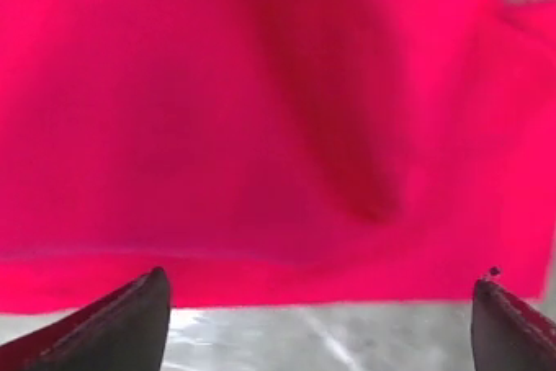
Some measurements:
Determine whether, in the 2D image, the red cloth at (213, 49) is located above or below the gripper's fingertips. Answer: above
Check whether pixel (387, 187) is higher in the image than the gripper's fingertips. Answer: yes
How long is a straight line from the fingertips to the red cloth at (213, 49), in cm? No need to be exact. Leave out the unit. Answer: 8
